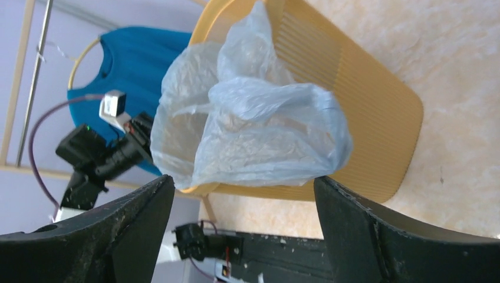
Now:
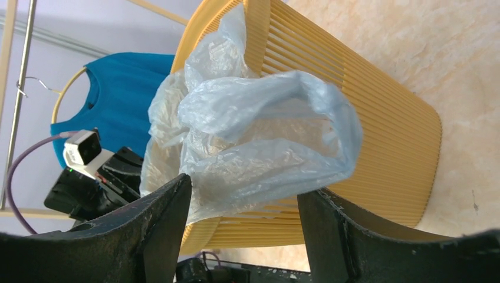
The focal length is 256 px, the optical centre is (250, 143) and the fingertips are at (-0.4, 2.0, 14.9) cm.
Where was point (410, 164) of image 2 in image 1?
[392, 142]
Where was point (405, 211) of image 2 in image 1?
[385, 183]
